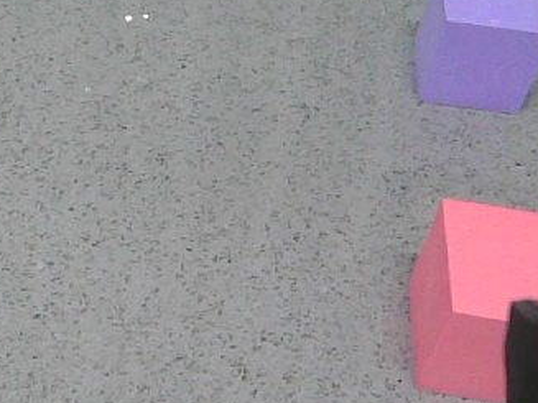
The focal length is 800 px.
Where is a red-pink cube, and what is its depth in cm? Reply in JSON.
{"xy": [487, 255], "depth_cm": 32.9}
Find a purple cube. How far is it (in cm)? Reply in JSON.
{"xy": [487, 28], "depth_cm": 44.3}
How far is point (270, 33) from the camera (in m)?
0.52
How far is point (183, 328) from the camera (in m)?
0.36
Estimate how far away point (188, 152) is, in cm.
44.2
